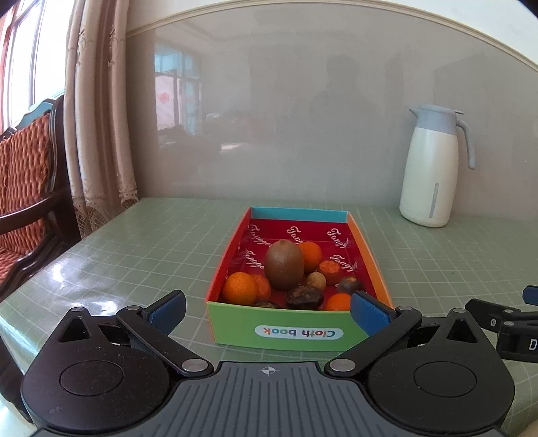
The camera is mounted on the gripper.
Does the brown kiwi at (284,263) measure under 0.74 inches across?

no

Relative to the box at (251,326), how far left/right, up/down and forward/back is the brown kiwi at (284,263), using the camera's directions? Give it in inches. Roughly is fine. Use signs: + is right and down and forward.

(1, -2, 3)

